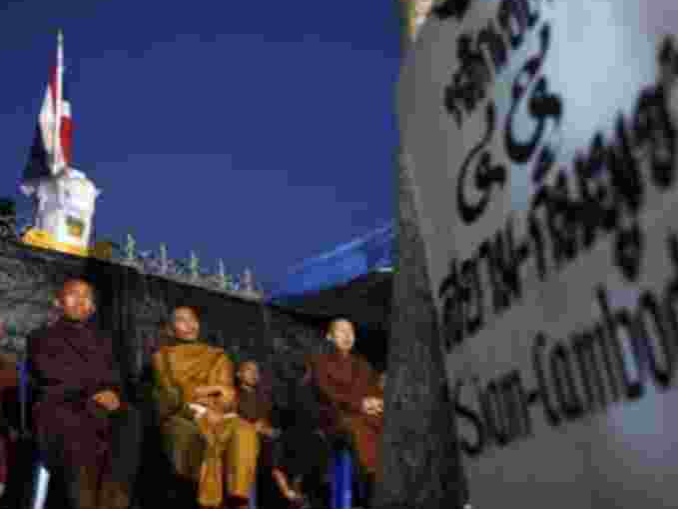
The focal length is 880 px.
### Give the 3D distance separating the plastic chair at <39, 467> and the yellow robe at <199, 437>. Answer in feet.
2.5ft

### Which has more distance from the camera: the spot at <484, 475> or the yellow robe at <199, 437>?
the yellow robe at <199, 437>

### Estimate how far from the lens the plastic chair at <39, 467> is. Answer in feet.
12.6ft

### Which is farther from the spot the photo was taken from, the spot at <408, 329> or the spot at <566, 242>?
the spot at <408, 329>

